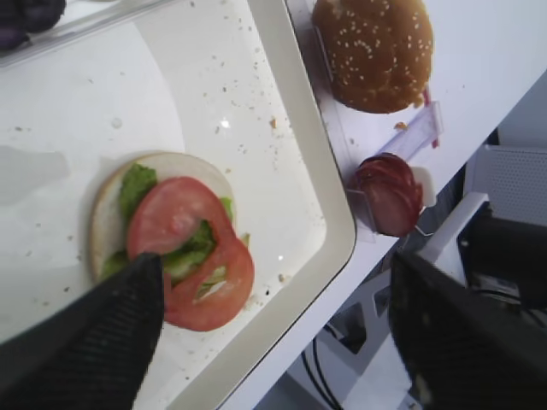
| the spot at pixel (x=55, y=138) depth from viewpoint | 20.7 cm |
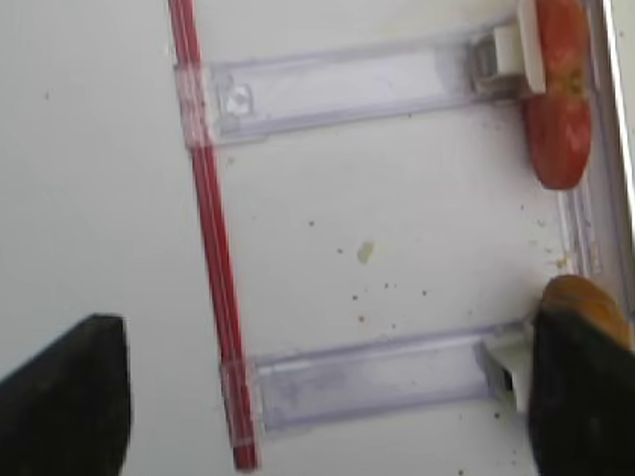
| the spot at pixel (x=444, y=12) depth from viewpoint | 33.5 cm |
